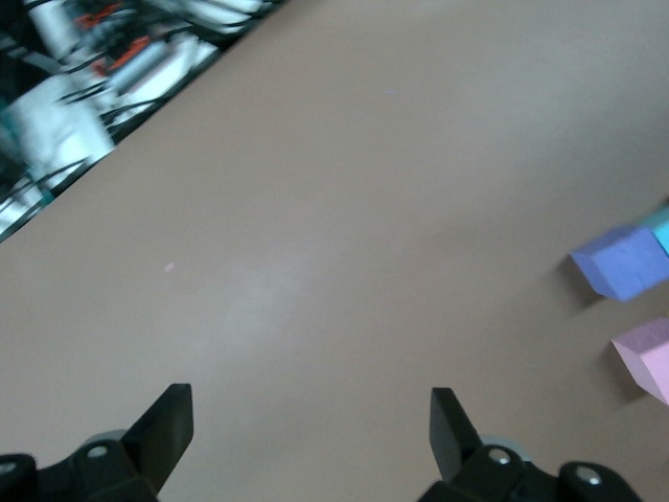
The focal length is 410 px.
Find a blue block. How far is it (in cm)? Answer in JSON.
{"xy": [625, 261], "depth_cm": 42.5}
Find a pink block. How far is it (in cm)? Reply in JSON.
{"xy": [642, 347], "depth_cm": 44.3}
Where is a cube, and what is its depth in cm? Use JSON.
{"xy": [653, 224], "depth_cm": 42.0}
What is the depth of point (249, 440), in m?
0.574
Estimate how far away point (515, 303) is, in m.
0.502
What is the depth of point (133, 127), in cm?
56.2
